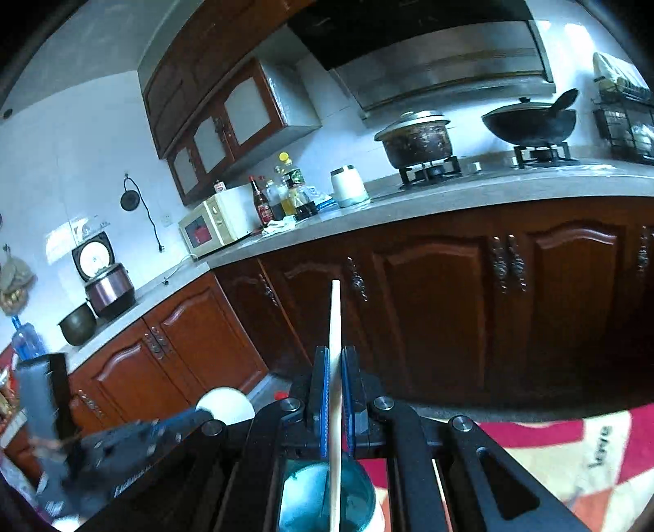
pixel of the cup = (356,503)
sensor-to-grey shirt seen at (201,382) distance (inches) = Grey shirt not found
